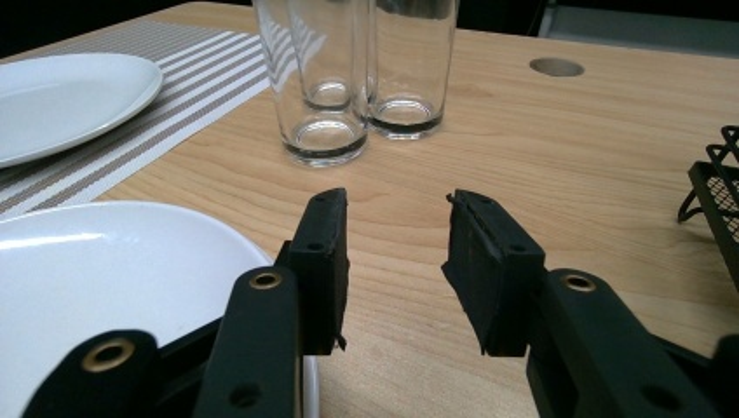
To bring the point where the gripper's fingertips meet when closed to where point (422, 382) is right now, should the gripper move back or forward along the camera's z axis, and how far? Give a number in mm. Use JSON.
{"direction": "forward", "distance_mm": 24}

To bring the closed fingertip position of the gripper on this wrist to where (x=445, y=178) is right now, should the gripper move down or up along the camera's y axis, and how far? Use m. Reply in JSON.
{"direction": "up", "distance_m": 0.025}

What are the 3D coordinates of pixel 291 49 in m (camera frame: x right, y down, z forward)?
(-0.039, -0.082, 0.193)

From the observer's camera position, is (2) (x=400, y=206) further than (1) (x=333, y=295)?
Yes

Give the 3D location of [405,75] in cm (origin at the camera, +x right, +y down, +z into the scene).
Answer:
(2.3, -8.4, 23.7)

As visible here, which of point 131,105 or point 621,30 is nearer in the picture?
point 131,105

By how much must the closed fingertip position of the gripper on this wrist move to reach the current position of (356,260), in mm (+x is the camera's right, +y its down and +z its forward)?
(-15, 18, 69)

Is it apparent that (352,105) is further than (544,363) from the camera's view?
Yes

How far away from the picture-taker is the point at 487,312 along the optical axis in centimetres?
8.0

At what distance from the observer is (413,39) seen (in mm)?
222

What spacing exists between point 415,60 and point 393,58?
0.01 meters

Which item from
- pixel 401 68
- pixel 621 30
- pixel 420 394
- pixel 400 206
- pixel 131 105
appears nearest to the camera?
pixel 420 394

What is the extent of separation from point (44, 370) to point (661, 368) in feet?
0.61

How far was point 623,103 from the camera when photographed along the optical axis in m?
0.30

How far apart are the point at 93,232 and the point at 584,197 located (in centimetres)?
25.3

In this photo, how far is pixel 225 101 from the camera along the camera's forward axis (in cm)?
31.7

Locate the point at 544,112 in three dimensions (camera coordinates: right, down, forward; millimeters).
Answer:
(136, -75, 292)

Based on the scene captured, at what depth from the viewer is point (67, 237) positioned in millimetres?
173

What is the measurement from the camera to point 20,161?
0.732ft

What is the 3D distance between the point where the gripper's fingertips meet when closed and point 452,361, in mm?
63

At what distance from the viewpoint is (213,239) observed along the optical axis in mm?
165

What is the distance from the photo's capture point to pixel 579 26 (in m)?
1.51

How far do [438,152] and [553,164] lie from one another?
0.07 metres

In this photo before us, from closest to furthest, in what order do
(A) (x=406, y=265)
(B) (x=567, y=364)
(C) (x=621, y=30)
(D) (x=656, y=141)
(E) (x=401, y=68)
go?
(B) (x=567, y=364)
(A) (x=406, y=265)
(E) (x=401, y=68)
(D) (x=656, y=141)
(C) (x=621, y=30)

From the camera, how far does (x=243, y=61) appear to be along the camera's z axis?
0.39m

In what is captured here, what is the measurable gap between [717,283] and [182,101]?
368 mm

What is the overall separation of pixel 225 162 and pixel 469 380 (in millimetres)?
195
